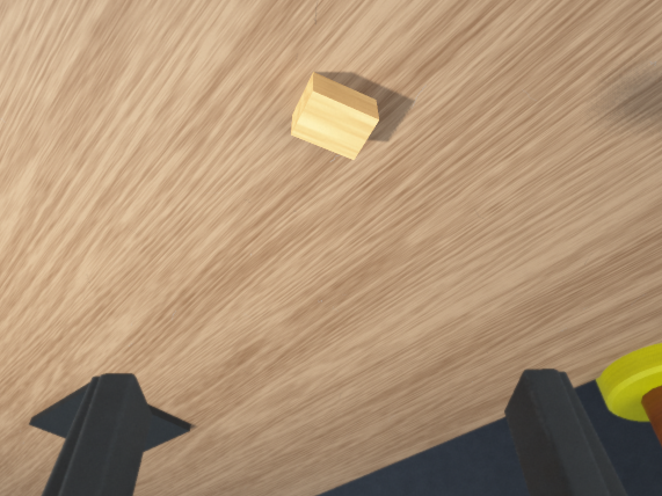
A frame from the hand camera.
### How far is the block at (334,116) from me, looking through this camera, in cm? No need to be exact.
23

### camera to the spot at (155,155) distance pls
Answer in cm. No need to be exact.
26

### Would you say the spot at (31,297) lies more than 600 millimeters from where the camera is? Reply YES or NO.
NO

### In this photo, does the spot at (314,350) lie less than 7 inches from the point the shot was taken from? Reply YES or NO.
NO

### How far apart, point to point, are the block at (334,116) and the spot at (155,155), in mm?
100

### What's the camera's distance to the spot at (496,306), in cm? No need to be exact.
36

